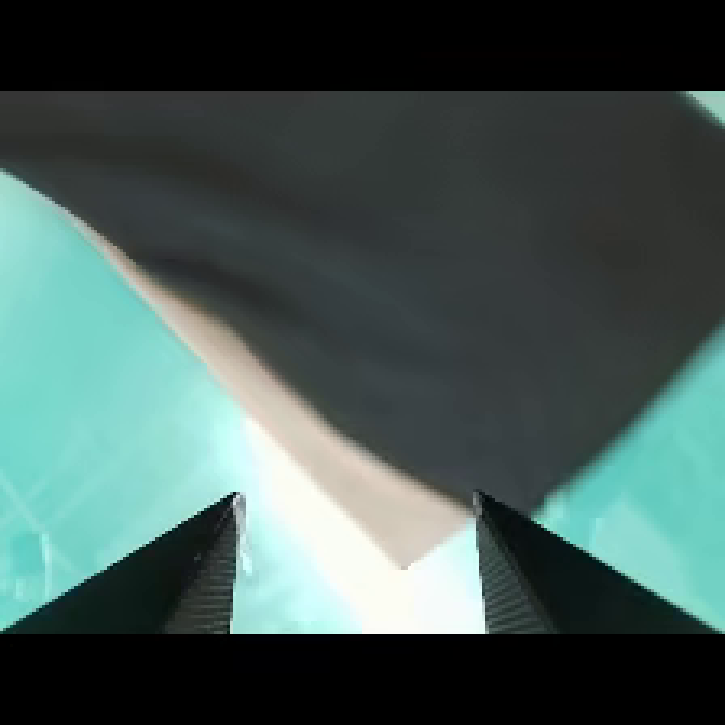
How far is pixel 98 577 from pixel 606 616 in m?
0.080

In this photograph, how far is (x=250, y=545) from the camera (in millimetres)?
396

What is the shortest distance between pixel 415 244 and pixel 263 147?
0.273ft

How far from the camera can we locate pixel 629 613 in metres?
0.111

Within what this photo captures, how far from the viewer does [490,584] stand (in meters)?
0.161

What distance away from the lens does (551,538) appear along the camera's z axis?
0.461ft

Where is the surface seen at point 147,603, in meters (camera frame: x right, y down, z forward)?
(-0.026, 0.031, 0.113)

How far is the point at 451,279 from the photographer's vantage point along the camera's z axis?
34.3cm

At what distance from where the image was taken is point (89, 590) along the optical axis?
0.382 ft

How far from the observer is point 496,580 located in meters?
0.156

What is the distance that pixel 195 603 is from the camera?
0.438 ft

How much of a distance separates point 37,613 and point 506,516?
0.092 meters

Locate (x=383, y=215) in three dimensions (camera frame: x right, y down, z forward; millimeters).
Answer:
(32, -87, 343)

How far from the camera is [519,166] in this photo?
326mm

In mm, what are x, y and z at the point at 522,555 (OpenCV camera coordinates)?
(39, 28, 138)
